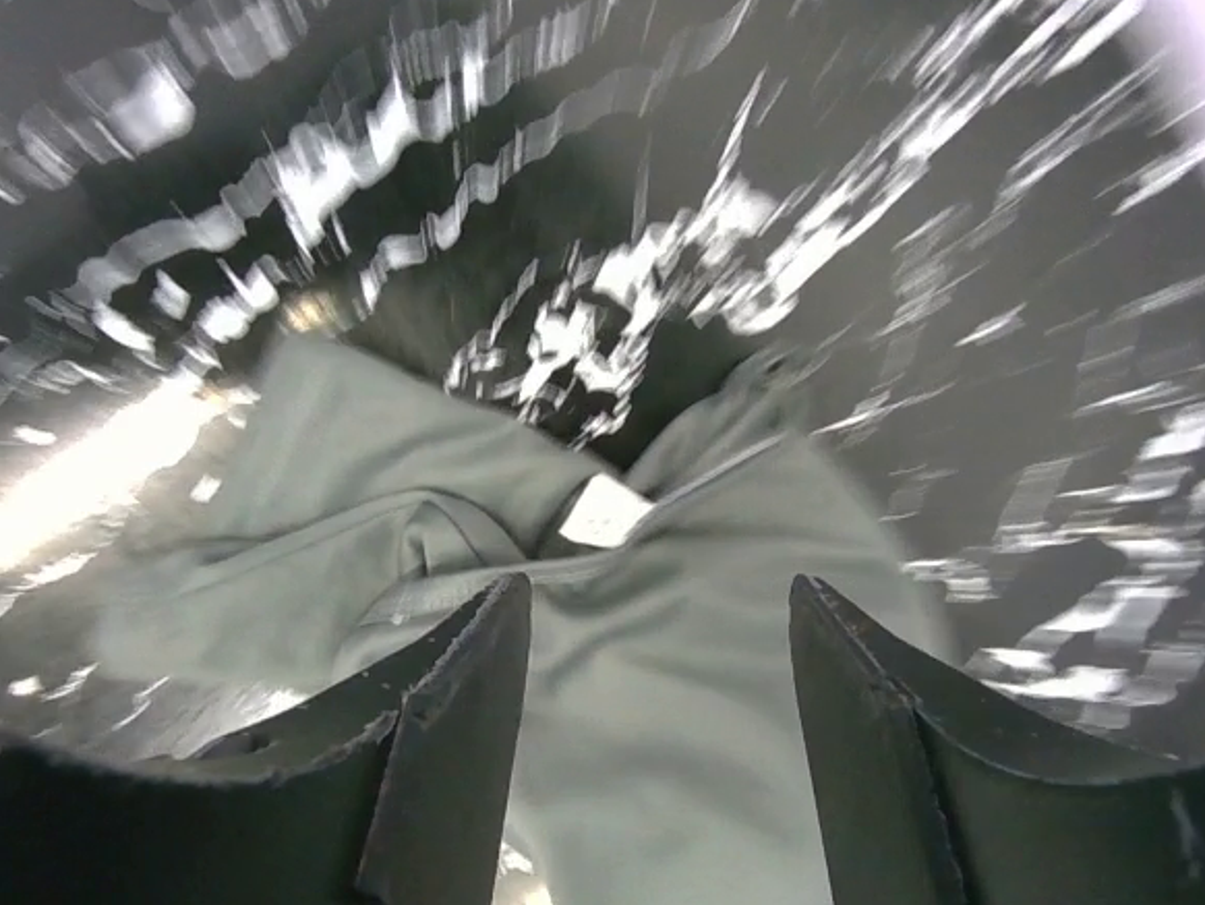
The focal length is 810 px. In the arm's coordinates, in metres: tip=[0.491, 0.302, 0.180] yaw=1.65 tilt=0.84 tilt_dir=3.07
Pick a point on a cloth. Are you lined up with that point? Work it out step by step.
Cloth: at (379, 498)
Going straight down, the gripper lands at: (597, 526)
Error right in the picture ≈ -0.075 m
Error up in the picture ≈ 0.011 m
Picture right, in the arm's axes = (cos(yaw), sin(yaw)) = (cos(1.65), sin(1.65)) = (-0.079, 0.997)
Picture up, in the arm's axes = (-sin(yaw), cos(yaw)) = (-0.997, -0.079)
Move = error right × picture right + error up × picture up = -0.075 × (-0.079, 0.997) + 0.011 × (-0.997, -0.079) = (-0.005, -0.076) m
New position = tip + move = (0.491, 0.302) + (-0.005, -0.076) = (0.486, 0.226) m
Distance to move = √((-0.005)² + (-0.076)²) = 0.076 m
Lined up (within 0.02 m)? 0.076 ≥ 0.02, so no
